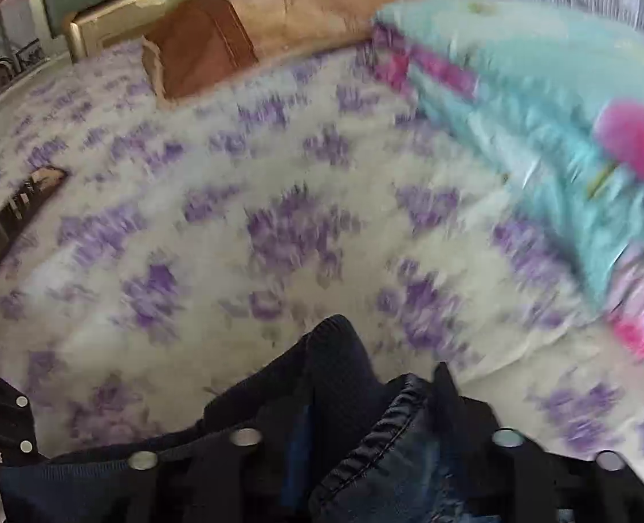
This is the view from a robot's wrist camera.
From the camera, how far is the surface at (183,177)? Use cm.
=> 25.2 cm.
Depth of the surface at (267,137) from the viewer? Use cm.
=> 27.2 cm.
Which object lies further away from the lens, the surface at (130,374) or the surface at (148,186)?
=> The surface at (148,186).
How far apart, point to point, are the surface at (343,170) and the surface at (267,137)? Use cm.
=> 7.7 cm.
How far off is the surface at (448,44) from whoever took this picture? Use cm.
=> 24.4 cm.
